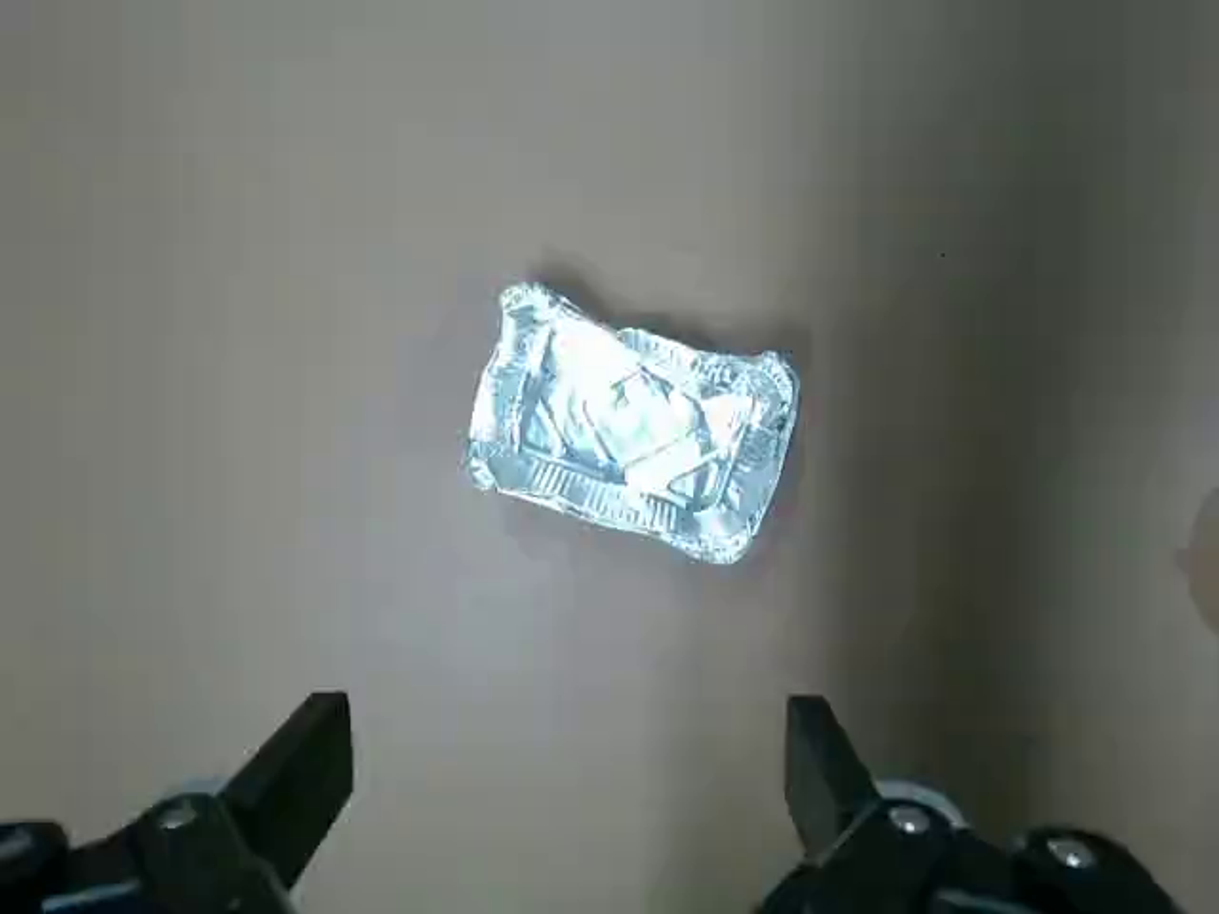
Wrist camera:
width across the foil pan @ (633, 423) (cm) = 15
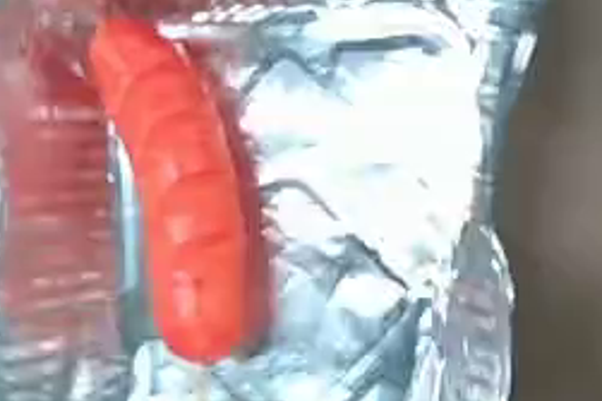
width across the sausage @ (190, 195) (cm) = 3
